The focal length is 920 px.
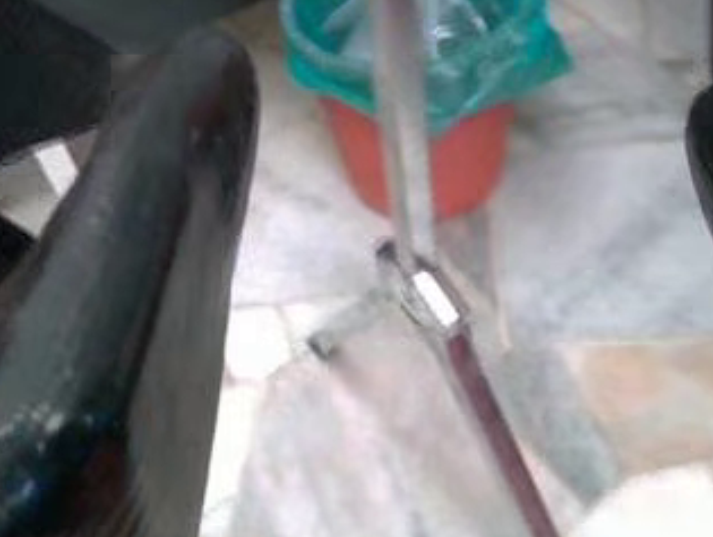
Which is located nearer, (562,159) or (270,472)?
(270,472)

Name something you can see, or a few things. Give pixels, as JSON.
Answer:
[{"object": "teal bag", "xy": [440, 64]}]

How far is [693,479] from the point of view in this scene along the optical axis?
76.4 centimetres

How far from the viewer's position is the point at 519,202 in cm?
93.9

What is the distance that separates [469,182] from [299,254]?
18.5 cm

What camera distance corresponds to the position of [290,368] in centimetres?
84.6

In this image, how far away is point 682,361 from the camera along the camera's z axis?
826 mm

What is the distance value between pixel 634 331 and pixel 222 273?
805 millimetres

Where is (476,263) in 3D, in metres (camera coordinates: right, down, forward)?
(0.118, -0.006, 0.899)

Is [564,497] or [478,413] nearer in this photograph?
[478,413]

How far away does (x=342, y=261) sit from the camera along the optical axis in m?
0.906

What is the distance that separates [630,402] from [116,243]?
2.605ft

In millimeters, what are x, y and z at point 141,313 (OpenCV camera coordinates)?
(-15, 3, 64)

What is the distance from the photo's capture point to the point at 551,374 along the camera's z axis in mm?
829

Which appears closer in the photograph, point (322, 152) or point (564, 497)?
point (564, 497)

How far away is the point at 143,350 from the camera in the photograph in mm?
66

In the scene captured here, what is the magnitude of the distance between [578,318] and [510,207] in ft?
0.466

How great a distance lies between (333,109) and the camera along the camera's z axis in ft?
2.813
